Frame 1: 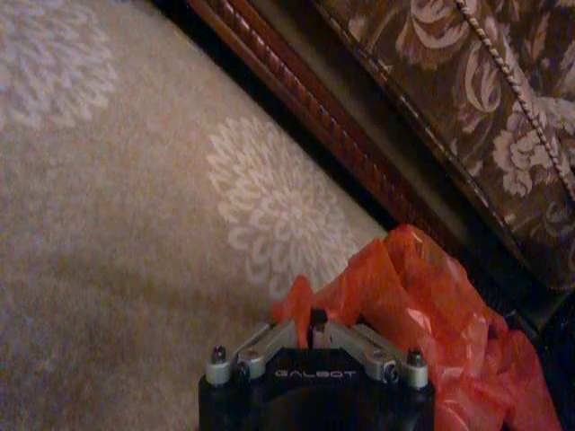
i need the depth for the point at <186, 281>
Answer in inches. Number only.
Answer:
15.9
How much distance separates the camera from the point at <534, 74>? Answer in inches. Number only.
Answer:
49.2
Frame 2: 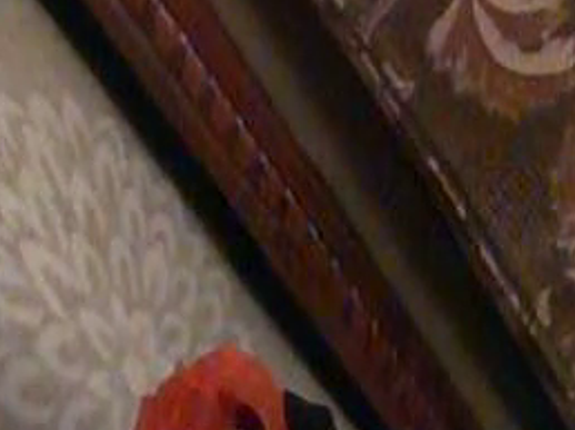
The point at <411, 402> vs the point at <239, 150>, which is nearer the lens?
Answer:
point at <239, 150>
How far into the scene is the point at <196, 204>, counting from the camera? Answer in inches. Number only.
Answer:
32.9
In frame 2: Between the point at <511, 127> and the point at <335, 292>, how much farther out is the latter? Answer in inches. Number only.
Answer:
6.6
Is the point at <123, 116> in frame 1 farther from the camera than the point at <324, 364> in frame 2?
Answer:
no
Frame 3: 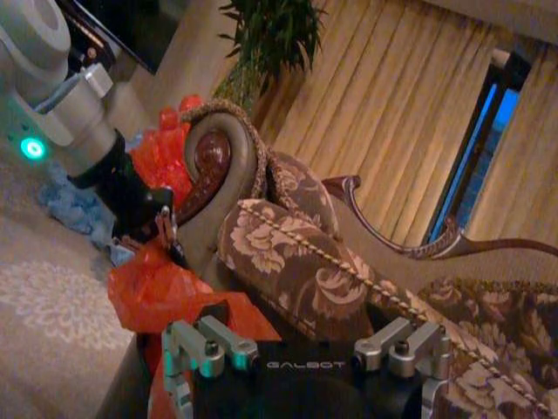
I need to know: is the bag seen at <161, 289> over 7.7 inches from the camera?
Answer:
yes
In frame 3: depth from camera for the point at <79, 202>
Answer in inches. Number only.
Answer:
44.9
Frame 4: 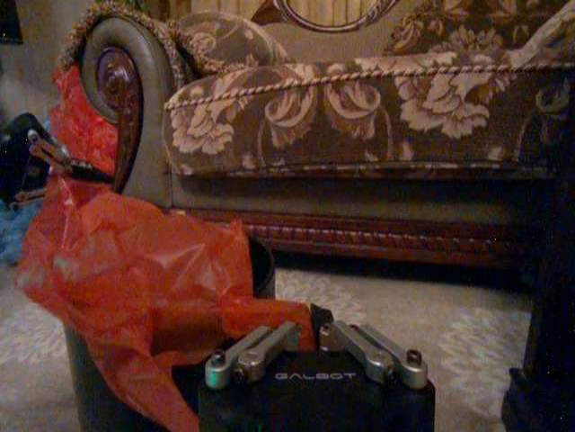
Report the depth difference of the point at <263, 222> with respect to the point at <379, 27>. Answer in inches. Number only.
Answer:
-24.0
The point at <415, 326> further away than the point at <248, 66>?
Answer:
no
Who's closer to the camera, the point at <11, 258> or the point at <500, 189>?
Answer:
point at <500, 189>
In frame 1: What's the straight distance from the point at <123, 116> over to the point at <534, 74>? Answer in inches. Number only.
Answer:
61.6
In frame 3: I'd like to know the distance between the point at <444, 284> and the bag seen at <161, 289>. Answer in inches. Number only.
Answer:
52.2
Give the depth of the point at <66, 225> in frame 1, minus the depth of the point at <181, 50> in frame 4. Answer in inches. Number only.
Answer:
-23.2
